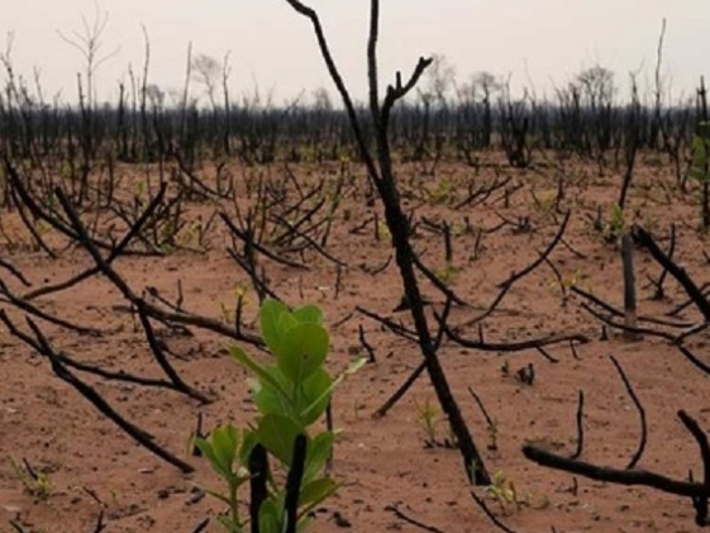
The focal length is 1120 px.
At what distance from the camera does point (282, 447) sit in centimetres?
175

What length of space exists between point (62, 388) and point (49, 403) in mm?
159

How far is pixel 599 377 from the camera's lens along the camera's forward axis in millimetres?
3474

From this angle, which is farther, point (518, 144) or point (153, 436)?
point (518, 144)

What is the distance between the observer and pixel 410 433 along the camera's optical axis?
289 centimetres

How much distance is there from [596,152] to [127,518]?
12.5 meters

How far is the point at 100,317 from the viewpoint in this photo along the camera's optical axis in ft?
14.2

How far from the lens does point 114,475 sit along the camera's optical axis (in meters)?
2.58

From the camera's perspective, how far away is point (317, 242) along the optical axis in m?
6.15

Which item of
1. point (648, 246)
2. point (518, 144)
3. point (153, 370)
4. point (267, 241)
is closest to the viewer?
point (648, 246)

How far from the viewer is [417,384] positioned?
11.3 ft

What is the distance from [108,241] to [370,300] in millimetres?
2346

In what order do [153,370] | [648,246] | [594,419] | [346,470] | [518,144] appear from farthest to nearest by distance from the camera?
[518,144] > [153,370] > [594,419] > [346,470] > [648,246]

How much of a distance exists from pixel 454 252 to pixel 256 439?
4385 millimetres

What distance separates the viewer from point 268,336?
1.80 m

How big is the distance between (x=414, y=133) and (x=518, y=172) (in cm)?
581

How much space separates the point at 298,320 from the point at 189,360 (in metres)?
1.97

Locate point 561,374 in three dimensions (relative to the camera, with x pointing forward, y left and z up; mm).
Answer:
(3513, -632, -331)

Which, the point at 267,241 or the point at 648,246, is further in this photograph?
the point at 267,241

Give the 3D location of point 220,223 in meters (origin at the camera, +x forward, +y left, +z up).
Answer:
(7.08, 0.85, 0.27)

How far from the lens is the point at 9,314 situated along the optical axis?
13.7 feet

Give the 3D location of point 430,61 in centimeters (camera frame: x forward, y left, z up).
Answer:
(181, -12, 33)
